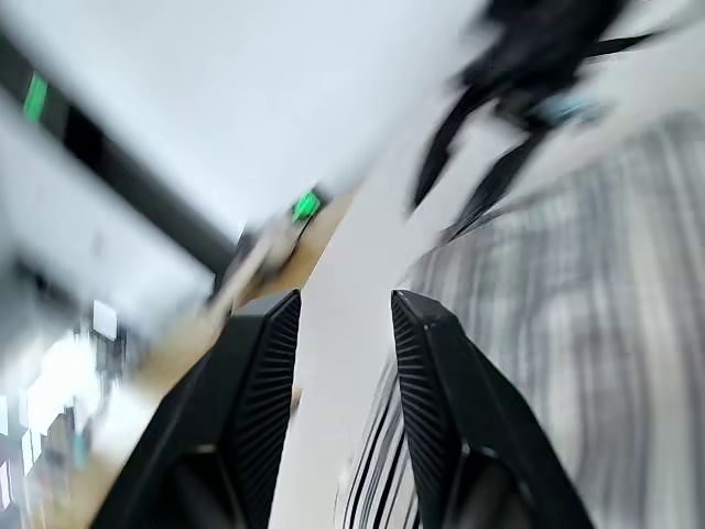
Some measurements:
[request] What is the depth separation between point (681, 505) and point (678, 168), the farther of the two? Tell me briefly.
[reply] About 8.2 centimetres.
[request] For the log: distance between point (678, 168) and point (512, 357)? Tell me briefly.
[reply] About 14.6 centimetres apart.
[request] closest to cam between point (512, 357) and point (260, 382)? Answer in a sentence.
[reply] That would be point (260, 382).
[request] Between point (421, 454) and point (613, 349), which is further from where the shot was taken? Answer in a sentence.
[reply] Point (613, 349) is further away.
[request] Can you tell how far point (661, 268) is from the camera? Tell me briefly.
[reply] 16.5 centimetres or so.
